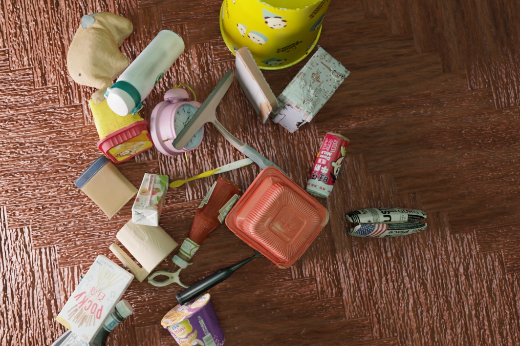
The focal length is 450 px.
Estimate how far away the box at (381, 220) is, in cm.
93.6
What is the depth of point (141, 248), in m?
0.897
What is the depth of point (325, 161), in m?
0.926
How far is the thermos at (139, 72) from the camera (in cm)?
91.3
